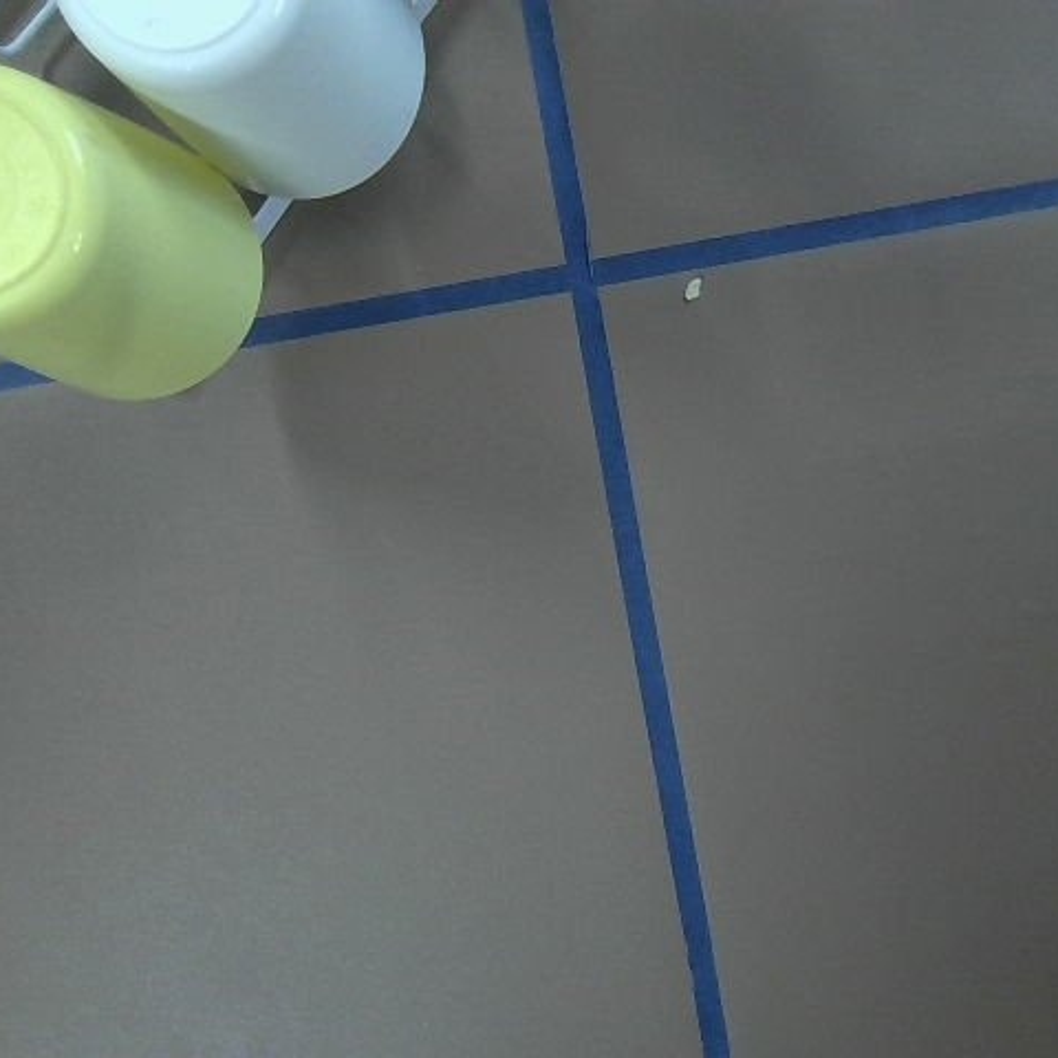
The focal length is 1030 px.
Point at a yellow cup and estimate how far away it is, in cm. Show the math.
Location: (91, 254)
Opposite edges: (13, 359), (122, 120)
Apparent size = √((122 − 13)² + (359 − 120)²) = 263 px
Real size ≈ 6.1 cm
Distance = focal length × real size ÷ apparent size = 1030 × 6.1 ÷ 263 = 23.9 cm
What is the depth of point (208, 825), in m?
0.386
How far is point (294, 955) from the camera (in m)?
0.389
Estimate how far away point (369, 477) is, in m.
0.379
